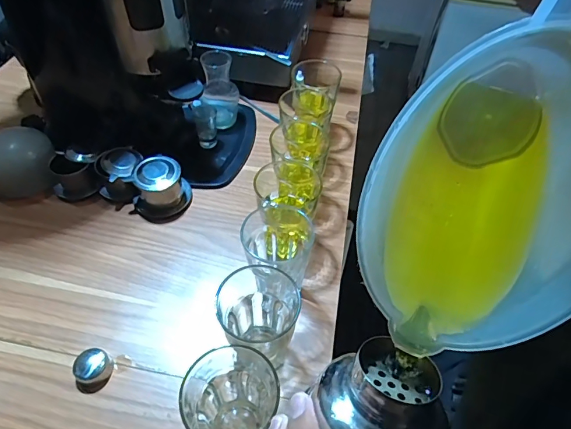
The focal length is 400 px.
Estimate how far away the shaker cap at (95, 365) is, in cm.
48.7
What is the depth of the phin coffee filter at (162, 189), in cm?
64.3
